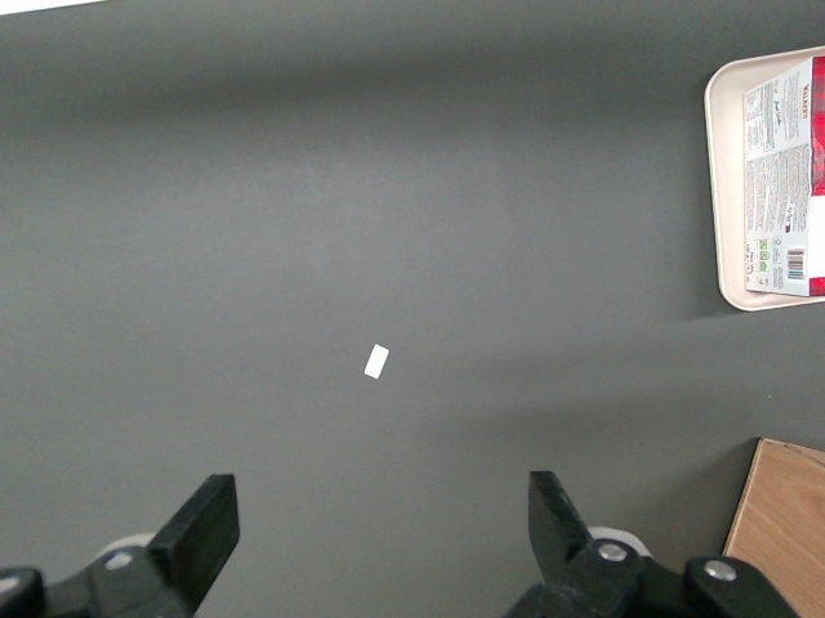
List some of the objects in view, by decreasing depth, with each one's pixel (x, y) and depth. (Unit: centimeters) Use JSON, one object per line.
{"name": "small white rectangle", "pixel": [379, 354], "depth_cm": 57.8}
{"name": "white plastic tray", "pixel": [725, 90], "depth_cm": 52.2}

